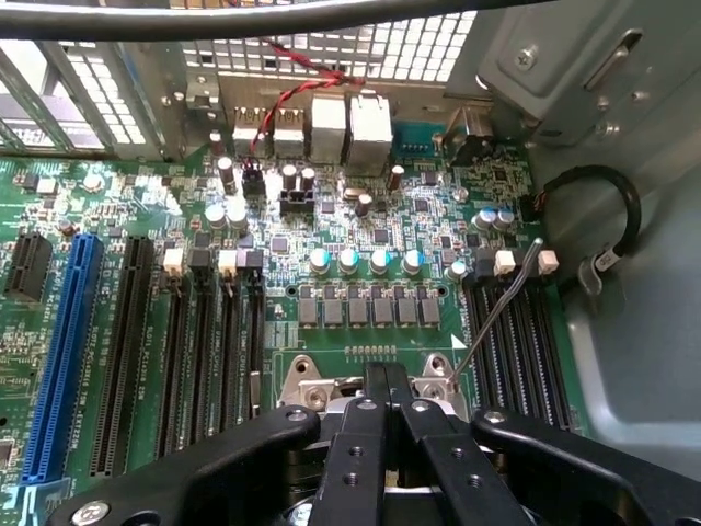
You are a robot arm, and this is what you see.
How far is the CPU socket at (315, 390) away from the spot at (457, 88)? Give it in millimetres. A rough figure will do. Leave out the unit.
145

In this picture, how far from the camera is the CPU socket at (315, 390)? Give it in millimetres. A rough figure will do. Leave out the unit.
165

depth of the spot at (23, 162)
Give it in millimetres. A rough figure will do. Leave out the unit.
191

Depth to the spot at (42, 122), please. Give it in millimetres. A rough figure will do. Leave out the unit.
174

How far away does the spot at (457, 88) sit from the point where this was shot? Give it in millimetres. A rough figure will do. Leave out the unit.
193

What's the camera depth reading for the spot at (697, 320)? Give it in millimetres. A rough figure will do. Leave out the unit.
139

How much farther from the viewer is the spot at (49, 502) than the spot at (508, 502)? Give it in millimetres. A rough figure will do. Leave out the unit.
69

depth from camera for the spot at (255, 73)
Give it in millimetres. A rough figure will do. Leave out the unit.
180

